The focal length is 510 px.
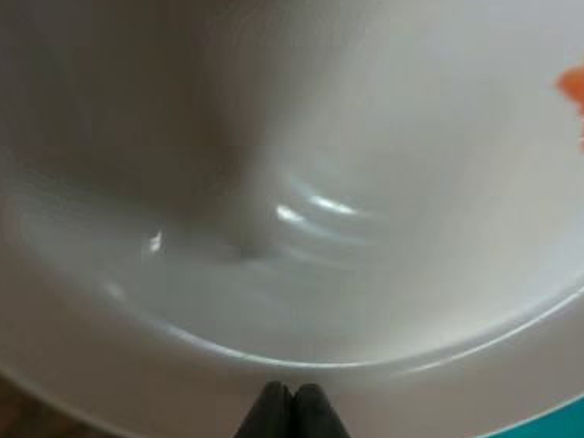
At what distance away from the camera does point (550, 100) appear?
11.4cm

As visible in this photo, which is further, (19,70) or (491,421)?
(491,421)

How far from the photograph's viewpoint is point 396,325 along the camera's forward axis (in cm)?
13.9

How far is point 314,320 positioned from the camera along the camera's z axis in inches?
5.48

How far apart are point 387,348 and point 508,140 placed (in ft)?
0.210

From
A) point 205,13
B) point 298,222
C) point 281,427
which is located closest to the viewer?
point 281,427

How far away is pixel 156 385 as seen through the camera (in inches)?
5.42

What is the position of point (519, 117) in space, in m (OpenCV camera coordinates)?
(0.052, -0.023, 0.116)

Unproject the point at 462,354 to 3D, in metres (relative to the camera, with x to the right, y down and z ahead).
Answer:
(0.048, 0.038, 0.141)

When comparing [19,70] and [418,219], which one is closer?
[19,70]

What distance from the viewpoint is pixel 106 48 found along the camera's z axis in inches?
4.18

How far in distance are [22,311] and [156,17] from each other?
0.088m

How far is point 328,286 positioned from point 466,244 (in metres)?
0.038

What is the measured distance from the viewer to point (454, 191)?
0.125 metres

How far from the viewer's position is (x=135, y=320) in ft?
0.460

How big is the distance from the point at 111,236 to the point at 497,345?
4.29 inches

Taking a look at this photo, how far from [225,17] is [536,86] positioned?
0.229 ft

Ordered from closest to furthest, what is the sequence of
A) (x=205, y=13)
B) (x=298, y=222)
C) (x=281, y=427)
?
(x=281, y=427), (x=205, y=13), (x=298, y=222)

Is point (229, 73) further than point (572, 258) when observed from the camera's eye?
No

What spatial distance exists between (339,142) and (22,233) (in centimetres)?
8.3

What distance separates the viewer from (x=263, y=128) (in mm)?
116

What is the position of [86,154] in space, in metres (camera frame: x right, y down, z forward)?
(-0.048, -0.015, 0.117)

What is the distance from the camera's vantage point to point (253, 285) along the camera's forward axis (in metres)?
0.135
